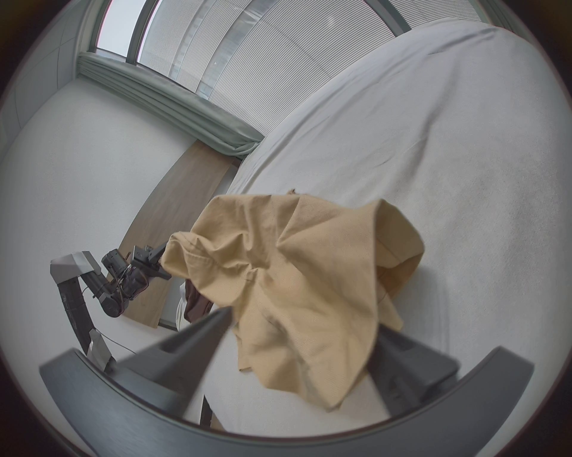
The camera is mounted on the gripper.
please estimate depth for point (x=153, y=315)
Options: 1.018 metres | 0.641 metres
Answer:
0.641 metres
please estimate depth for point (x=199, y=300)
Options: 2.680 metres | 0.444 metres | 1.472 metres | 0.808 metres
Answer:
0.444 metres
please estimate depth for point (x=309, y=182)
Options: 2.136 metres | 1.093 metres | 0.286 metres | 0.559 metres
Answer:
0.286 metres
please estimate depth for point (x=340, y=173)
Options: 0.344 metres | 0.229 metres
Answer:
0.229 metres
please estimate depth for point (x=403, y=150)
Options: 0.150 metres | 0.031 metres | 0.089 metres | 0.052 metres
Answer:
0.150 metres
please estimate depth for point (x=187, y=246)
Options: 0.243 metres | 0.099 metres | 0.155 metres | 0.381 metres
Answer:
0.243 metres
